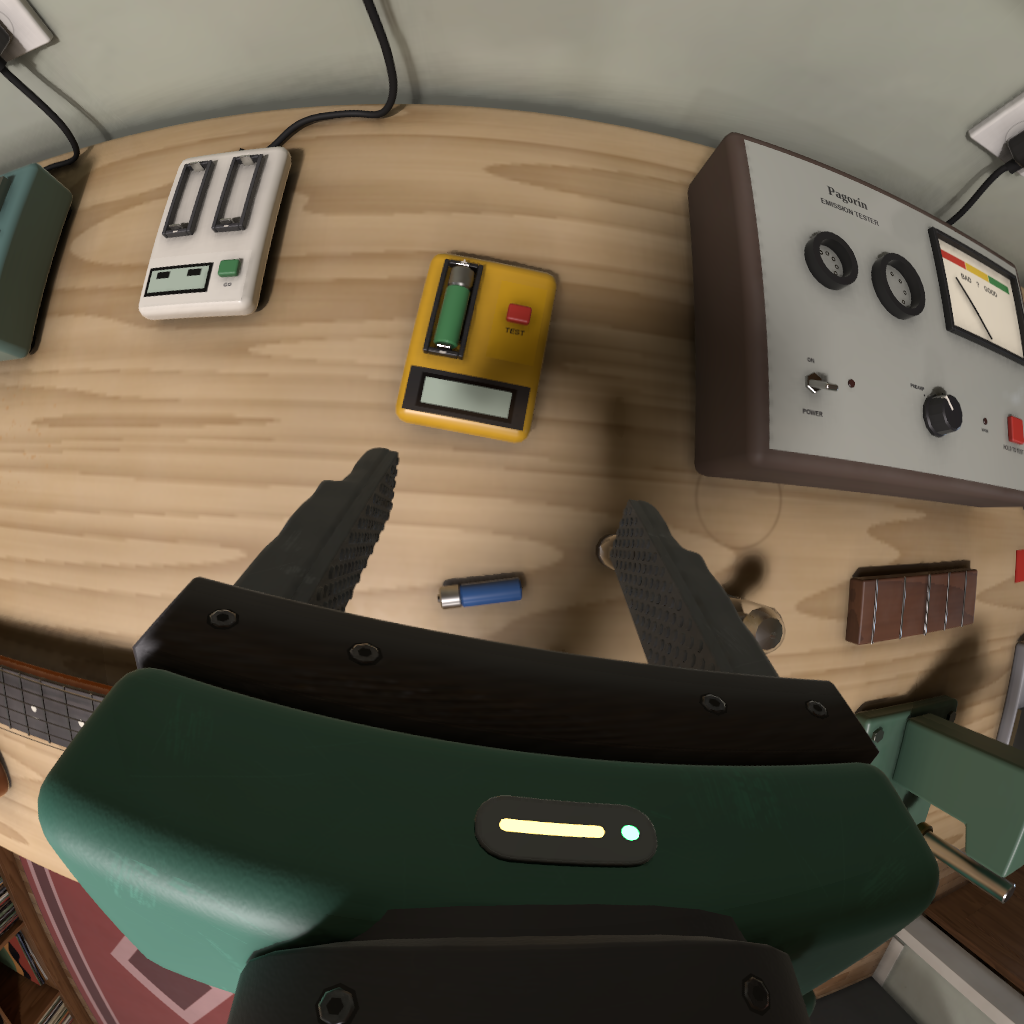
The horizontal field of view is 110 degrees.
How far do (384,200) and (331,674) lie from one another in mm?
352

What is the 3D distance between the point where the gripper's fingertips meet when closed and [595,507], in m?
0.152

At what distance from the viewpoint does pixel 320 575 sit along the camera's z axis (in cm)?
10.0

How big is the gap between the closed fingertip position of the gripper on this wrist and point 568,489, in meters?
0.146

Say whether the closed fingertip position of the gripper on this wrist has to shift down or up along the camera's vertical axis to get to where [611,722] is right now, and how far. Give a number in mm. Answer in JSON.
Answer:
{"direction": "down", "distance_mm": 29}

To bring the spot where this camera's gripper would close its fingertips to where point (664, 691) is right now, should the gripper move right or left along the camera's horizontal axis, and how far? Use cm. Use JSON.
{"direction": "right", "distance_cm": 2.3}

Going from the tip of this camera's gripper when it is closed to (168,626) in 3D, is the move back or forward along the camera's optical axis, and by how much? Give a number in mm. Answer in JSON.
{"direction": "back", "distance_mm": 126}

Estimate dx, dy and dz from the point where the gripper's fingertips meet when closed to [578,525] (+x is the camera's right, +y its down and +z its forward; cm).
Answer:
(4.2, 1.0, 14.2)

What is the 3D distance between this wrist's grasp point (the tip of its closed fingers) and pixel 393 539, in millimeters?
150

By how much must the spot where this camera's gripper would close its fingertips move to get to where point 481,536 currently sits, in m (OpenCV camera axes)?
(-0.017, 0.017, 0.136)

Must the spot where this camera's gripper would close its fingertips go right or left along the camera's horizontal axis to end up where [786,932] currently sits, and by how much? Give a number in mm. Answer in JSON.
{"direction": "right", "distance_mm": 30}

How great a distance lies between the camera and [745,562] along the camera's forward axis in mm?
339

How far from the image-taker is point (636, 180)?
333mm

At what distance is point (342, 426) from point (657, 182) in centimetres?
28.9

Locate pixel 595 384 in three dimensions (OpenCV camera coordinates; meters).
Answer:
(0.053, -0.081, 0.329)

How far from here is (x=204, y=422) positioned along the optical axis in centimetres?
30.4

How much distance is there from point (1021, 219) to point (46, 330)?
2.928ft

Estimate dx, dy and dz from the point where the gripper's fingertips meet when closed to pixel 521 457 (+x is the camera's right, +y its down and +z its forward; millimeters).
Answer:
(7, -31, 138)

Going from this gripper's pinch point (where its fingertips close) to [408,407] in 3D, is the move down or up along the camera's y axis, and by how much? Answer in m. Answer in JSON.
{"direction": "up", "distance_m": 0.057}

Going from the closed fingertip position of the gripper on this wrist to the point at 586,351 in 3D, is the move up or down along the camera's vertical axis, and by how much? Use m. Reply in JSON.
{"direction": "up", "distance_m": 0.101}
